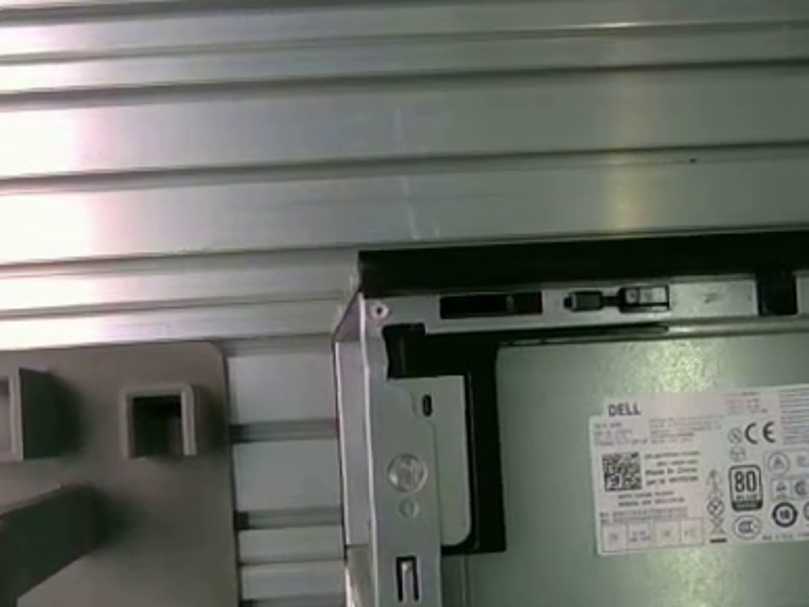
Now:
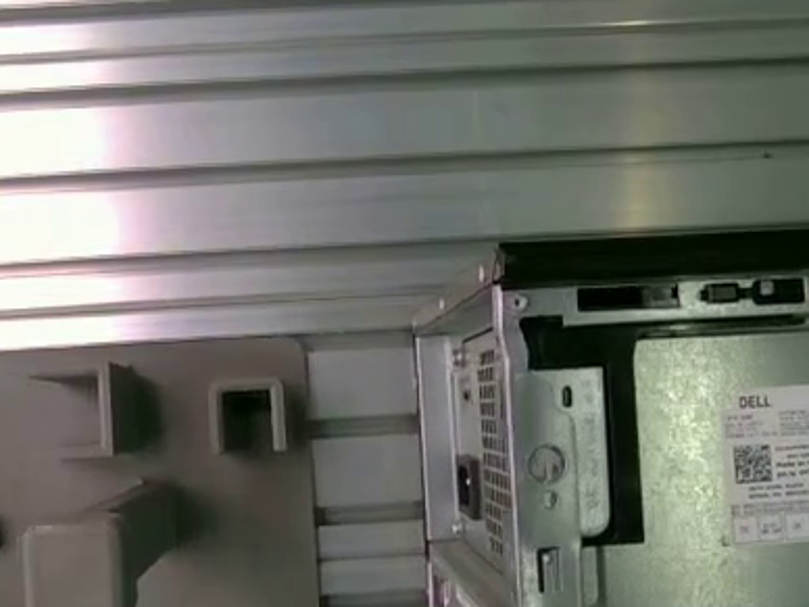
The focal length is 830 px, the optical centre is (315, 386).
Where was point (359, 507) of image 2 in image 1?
[282, 512]
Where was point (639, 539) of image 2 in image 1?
[501, 547]
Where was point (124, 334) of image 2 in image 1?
[45, 339]
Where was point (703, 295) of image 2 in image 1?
[567, 302]
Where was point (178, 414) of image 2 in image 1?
[97, 418]
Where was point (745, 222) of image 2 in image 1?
[668, 226]
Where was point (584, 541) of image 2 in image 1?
[445, 550]
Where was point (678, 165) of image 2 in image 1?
[601, 170]
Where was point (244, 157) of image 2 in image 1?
[166, 162]
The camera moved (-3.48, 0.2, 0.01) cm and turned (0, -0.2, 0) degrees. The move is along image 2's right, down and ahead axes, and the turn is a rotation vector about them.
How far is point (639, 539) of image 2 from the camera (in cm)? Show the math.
Match in image 1: (501, 547)
Lens distortion: small
Corrected for the turn = (501, 547) rotated by (0, 0.2, 0) degrees = (504, 547)
Disparity in x = 504 - 639 = -135 px
Pixels from centre = 504 - 315 = 189 px
Depth = (focal length · move right - pixels from centre · move ahead) / disparity = (830 · (-3.48) - 189 · 0.01) / (-135) = (-2888.4 - 1.89) / (-135) = -2890.29 / (-135) = 21.4 cm
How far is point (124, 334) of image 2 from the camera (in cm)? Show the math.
Match in image 1: (45, 339)
Lens distortion: small
Corrected for the turn = (45, 339) rotated by (0, 0.2, 0) degrees = (48, 339)
Disparity in x = 48 - 124 = -76 px
Pixels from centre = 48 - 315 = -267 px
Depth = (focal length · move right - pixels from centre · move ahead) / disparity = (830 · (-3.48) - (-267) · 0.01) / (-76) = (-2888.4 - (-2.67)) / (-76) = -2885.73 / (-76) = 38.0 cm
